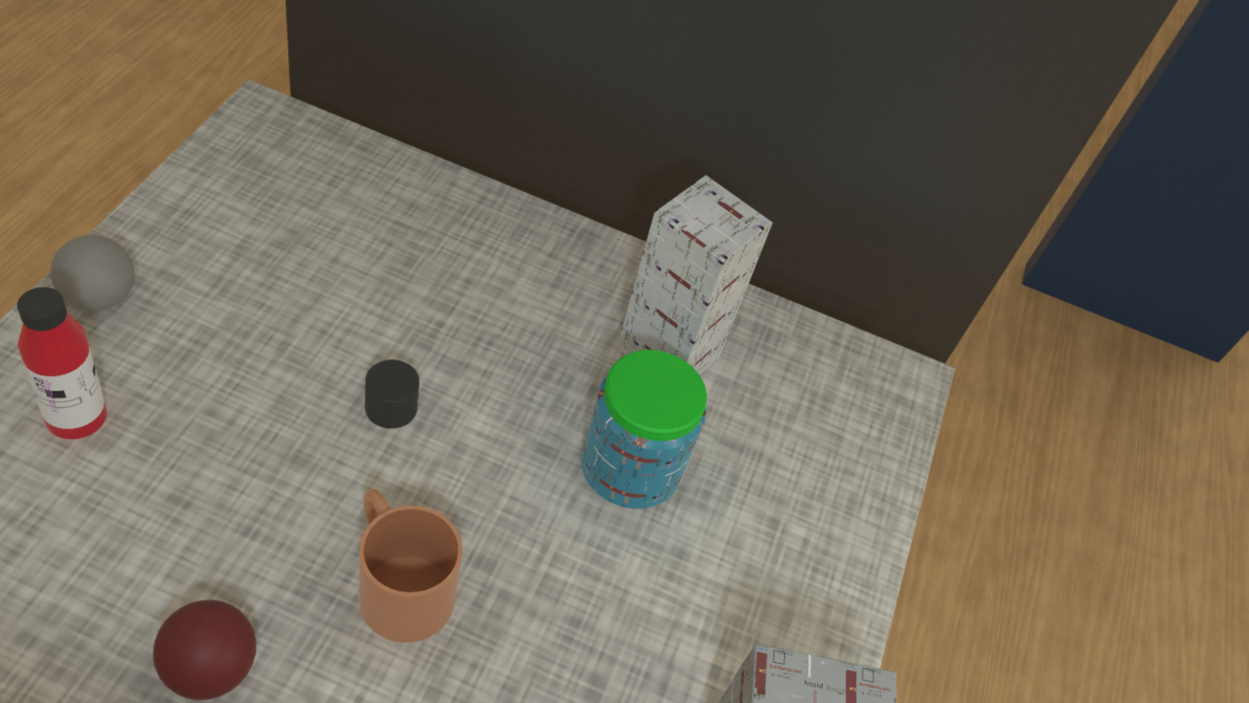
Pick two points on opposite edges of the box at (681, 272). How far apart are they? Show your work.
Real size ≈ 9.5 cm
Edges: (642, 257), (742, 296)
Size in pixels = sqrt((742 - 642)^2 + (296 - 257)^2) = 107 px
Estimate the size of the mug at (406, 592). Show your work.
Real size ≈ 9.9 cm
Edges: (403, 642), (414, 506)
Size in pixels = sqrt((414 - 403)^2 + (642 - 506)^2) = 136 px
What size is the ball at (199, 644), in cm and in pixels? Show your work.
Real size ≈ 6.5 cm
Edges: (170, 615), (238, 684)
Size in pixels = sqrt((238 - 170)^2 + (684 - 615)^2) = 97 px
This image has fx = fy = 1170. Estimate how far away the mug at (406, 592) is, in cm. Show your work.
Distance from the camera = focal length * real size / size in pixels = 1170 * 9.9 / 136 = 85.2 cm
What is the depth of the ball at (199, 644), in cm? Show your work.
Distance from the camera = focal length * real size / size in pixels = 1170 * 6.5 / 97 = 78.4 cm
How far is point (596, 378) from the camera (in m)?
1.048
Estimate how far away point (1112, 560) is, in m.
1.833
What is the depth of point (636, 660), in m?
0.888
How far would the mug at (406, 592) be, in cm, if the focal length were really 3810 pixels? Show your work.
Distance from the camera = focal length * real size / size in pixels = 3810 * 9.9 / 136 = 277.3 cm
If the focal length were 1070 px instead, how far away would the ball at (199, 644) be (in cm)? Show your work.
Distance from the camera = focal length * real size / size in pixels = 1070 * 6.5 / 97 = 71.7 cm
